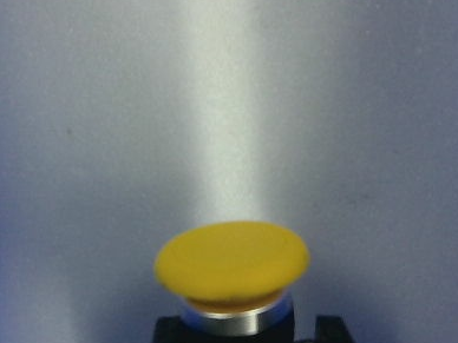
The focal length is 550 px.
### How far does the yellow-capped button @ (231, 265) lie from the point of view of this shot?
14.4 centimetres

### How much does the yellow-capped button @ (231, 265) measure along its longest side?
4.1 centimetres

